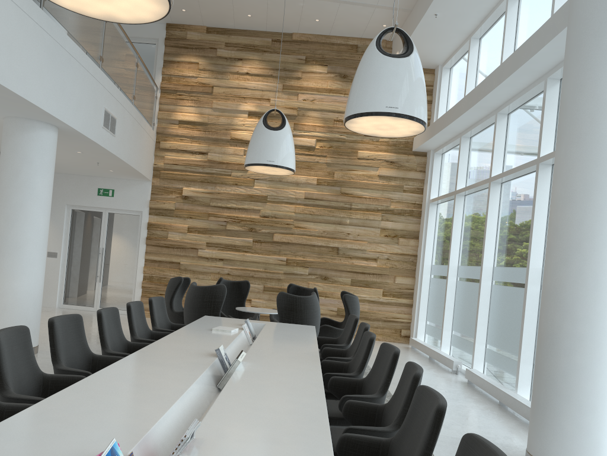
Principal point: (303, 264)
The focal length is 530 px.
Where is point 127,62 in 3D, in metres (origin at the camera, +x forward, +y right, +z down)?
(9.34, -3.12, -3.58)

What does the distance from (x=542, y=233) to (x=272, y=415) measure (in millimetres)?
5178

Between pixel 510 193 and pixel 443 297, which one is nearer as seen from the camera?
pixel 510 193

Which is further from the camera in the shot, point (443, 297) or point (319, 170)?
point (319, 170)

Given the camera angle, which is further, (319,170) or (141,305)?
(319,170)

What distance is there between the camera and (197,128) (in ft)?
39.2

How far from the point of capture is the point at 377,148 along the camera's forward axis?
38.7 feet

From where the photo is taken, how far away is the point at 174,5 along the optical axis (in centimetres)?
1107

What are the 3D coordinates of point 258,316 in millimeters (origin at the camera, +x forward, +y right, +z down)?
(8979, -764, 892)

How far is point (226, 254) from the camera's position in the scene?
39.0 ft

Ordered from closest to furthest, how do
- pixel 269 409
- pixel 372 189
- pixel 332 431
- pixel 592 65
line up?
pixel 269 409 < pixel 332 431 < pixel 592 65 < pixel 372 189

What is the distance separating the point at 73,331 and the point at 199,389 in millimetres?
1514

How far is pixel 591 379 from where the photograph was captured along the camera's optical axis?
427cm

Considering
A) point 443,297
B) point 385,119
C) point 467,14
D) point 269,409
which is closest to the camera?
point 269,409

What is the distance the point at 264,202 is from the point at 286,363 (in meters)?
7.88

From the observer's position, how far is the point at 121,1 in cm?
327

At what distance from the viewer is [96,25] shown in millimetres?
7715

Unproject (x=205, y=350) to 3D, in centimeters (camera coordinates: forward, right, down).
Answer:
(456, -85, 75)

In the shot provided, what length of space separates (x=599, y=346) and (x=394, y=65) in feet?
10.4

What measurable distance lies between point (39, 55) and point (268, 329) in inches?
163

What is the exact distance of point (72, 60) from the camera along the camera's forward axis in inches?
272

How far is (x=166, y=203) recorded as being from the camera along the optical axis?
1194 cm

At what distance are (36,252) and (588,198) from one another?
6472mm
